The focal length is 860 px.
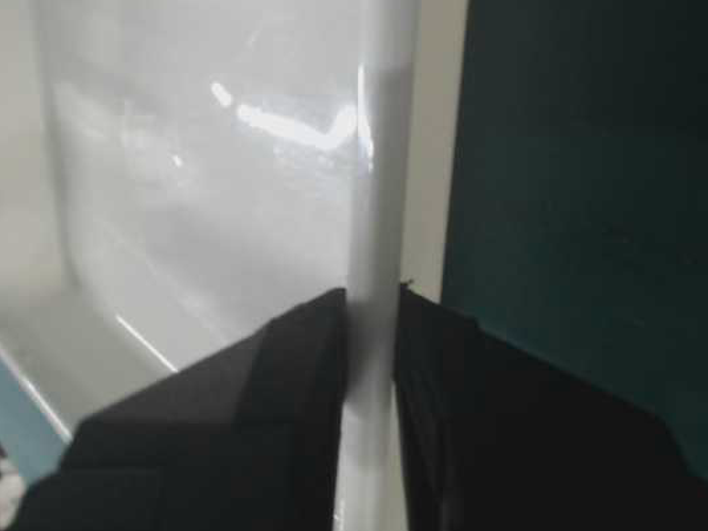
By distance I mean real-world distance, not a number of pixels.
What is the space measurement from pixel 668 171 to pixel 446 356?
0.06m

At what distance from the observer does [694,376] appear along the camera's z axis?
0.14m

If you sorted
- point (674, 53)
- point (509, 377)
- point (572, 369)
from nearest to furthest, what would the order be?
point (509, 377) → point (674, 53) → point (572, 369)

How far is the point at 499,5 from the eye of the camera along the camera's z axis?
0.506ft

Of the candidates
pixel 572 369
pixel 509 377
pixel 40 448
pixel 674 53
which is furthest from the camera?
pixel 40 448

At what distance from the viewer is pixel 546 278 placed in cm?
15.9

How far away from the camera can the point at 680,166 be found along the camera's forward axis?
0.438ft

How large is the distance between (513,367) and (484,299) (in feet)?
0.24

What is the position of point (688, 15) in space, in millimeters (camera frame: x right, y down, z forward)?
(49, -37, 127)

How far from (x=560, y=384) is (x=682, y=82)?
0.06m

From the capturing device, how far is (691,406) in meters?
0.14

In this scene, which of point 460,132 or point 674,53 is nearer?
point 674,53

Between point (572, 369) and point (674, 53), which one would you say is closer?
point (674, 53)

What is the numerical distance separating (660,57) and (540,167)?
30 millimetres

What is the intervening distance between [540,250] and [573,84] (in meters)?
0.03

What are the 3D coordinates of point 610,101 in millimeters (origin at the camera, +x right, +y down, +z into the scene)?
(42, -27, 141)

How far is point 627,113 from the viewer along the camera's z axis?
139 millimetres

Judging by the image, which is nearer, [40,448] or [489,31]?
[489,31]

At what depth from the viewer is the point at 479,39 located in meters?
0.16

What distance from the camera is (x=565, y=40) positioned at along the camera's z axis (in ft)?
0.48

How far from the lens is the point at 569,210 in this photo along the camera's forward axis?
152 mm

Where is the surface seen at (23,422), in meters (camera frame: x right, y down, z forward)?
(-0.196, 0.093, 0.508)
